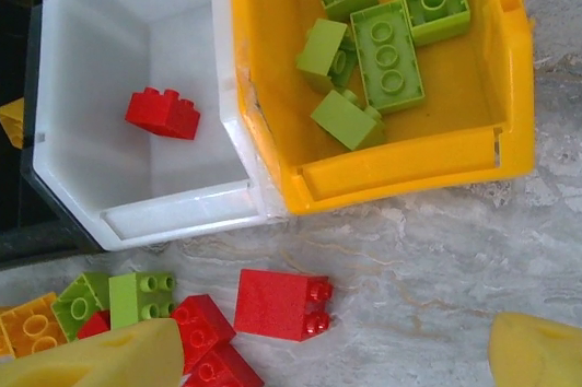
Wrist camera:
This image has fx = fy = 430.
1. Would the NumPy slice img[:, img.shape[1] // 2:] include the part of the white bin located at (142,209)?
no
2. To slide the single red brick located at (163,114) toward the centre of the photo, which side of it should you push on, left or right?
left
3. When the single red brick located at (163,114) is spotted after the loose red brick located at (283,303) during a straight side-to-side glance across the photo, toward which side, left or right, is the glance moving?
left
